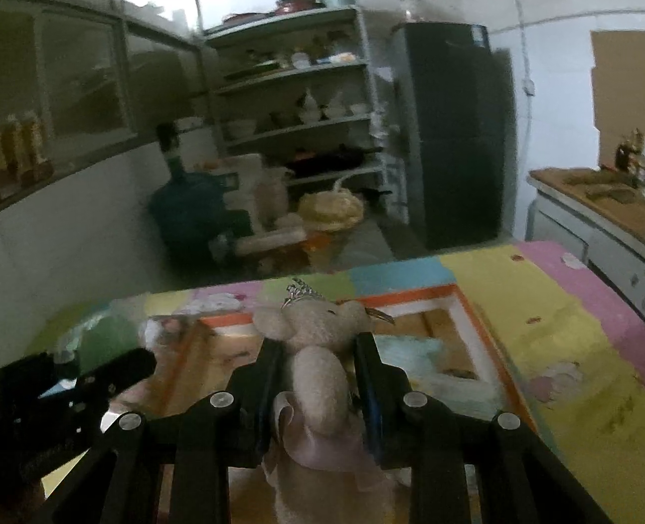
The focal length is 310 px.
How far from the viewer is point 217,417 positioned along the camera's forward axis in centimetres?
6.8

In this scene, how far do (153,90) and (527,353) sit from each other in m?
1.70

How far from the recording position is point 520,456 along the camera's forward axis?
0.05m

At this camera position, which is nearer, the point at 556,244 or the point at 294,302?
the point at 294,302

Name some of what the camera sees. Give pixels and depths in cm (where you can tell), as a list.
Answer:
- counter (629, 208)
- colourful patchwork cloth (579, 344): 22.4 cm

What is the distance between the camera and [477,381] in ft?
0.59

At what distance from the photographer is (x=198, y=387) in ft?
0.93

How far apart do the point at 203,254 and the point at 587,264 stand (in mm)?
1292

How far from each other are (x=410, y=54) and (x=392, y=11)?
715 mm

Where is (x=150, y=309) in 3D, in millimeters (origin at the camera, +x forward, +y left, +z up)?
(435, 274, -76)

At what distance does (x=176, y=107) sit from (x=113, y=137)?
0.70m

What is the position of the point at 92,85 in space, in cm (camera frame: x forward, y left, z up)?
(73.5, 81.9, 62.7)

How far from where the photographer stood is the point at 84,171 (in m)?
0.63

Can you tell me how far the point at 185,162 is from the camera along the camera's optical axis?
1313 millimetres

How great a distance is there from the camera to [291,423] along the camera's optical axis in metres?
0.09

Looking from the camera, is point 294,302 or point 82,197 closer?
point 294,302

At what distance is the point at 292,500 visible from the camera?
0.08 meters
